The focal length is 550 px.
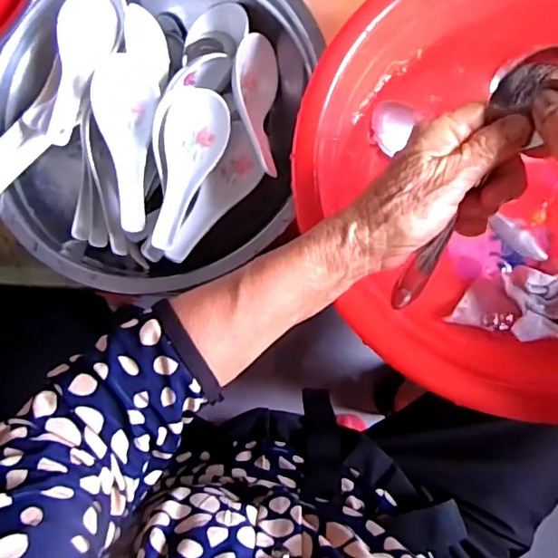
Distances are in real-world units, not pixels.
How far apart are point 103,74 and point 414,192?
0.250 m

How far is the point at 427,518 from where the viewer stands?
0.436 metres

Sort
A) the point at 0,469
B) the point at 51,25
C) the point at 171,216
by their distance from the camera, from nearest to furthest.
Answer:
the point at 0,469 < the point at 171,216 < the point at 51,25

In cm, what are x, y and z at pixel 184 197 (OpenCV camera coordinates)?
(-6.8, -5.9, 39.4)

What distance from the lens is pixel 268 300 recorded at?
30.6cm

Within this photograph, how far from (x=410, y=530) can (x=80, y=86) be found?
427 mm

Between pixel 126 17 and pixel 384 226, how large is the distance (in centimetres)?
27.2

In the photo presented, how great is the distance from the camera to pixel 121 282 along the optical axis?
393 mm

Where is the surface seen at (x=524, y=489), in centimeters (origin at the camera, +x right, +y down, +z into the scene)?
(21.9, 18.8, 48.8)

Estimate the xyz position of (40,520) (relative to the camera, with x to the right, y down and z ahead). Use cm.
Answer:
(-10.9, 11.0, 25.0)

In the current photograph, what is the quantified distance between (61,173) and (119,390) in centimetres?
24.5

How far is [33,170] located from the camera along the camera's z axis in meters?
0.439

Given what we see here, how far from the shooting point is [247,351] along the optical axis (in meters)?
0.320

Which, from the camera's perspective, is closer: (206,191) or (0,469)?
(0,469)

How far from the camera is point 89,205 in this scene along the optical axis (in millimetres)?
424

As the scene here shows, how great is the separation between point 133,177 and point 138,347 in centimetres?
14.8

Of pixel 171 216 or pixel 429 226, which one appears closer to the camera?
pixel 429 226

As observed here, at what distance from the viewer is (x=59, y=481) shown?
0.265 meters

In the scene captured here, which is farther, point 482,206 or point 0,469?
point 482,206

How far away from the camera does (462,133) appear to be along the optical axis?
30.1cm

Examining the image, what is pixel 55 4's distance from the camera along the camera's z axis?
420 mm

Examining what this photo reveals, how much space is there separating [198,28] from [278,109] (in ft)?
0.318

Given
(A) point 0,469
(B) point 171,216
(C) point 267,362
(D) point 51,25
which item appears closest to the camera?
(A) point 0,469
